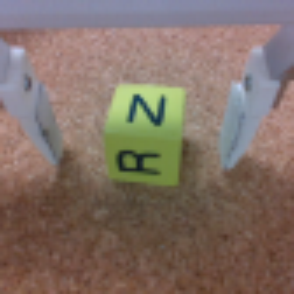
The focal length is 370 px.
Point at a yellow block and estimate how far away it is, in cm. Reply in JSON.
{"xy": [145, 134], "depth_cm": 15.7}
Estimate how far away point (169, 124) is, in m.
0.16
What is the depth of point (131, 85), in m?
0.18
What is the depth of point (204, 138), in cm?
20.1
